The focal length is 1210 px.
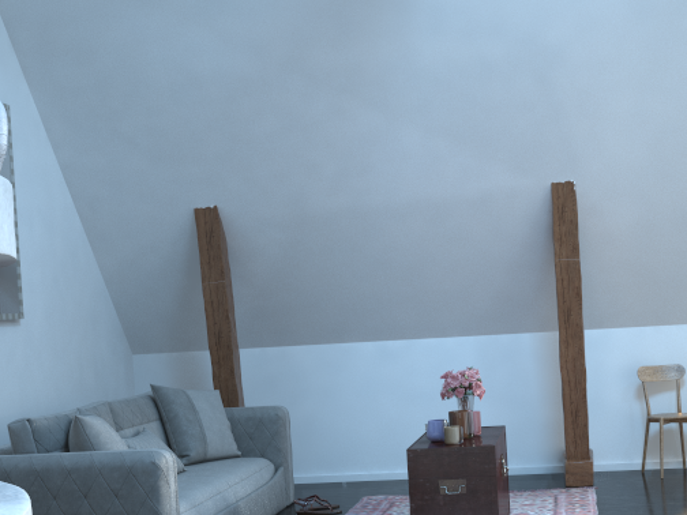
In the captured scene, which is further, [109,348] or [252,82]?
[109,348]

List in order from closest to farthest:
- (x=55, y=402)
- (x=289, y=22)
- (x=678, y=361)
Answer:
(x=289, y=22), (x=55, y=402), (x=678, y=361)

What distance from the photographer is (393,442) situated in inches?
322

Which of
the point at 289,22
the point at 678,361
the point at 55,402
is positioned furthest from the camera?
the point at 678,361

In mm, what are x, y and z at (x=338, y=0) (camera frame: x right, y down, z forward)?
(-21, -1387, 6677)

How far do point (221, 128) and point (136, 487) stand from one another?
2.75 m

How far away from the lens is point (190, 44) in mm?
6950

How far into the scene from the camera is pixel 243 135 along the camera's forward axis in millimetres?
7293

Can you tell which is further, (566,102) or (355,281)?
(355,281)

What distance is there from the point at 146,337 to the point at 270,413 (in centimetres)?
150

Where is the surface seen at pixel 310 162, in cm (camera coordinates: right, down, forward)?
(-20, -57, 736)

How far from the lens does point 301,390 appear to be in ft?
27.2

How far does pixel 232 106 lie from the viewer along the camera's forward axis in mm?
7177

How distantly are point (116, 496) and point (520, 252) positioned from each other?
133 inches

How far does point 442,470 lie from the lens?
5.68 m

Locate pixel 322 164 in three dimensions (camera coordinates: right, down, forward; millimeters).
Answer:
(-124, -558, 7357)

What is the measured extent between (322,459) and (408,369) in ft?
2.83

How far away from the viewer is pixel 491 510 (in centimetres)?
563

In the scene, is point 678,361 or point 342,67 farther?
point 678,361

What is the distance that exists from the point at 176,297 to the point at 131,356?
659 millimetres

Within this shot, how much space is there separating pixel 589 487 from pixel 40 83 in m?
4.03

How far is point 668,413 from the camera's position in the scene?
25.2 feet

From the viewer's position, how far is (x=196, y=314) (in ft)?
27.0
